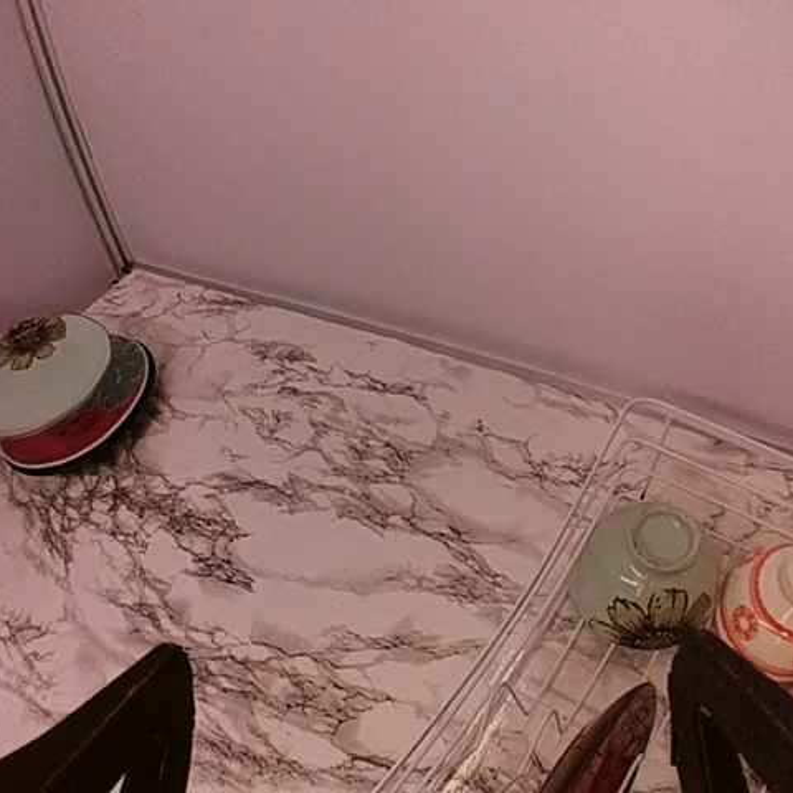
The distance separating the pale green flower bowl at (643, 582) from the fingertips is 29.9 centimeters.
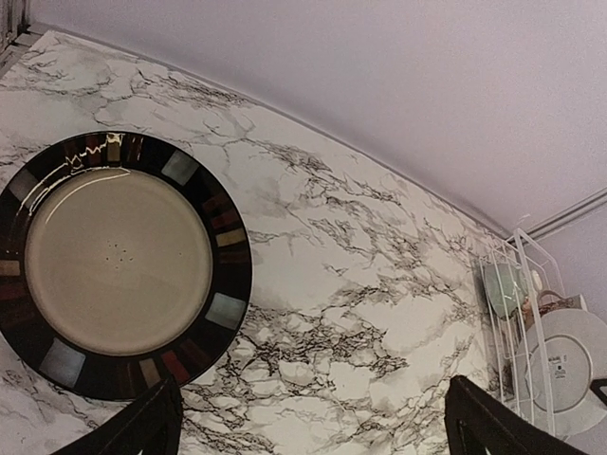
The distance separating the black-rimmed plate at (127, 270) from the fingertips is 19.6 centimeters.
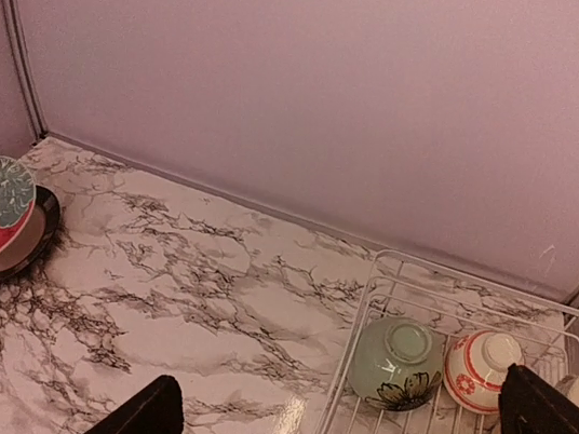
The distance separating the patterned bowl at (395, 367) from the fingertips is 28.9 centimeters.
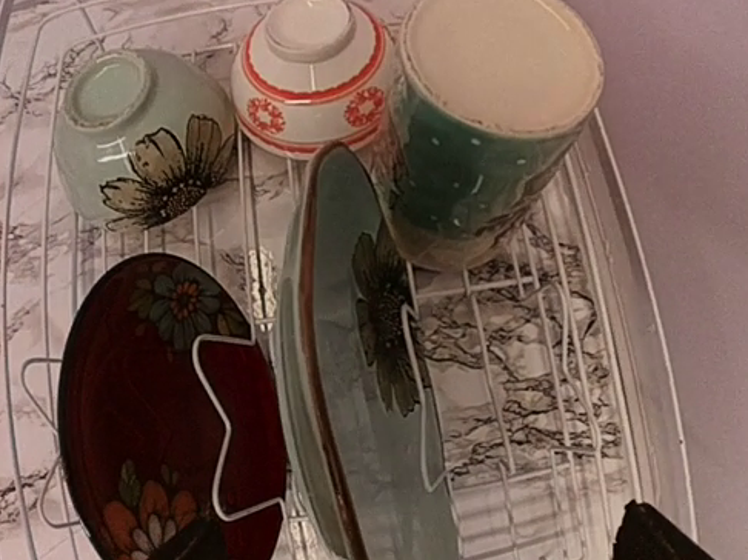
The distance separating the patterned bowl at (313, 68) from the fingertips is 24.3 centimeters.
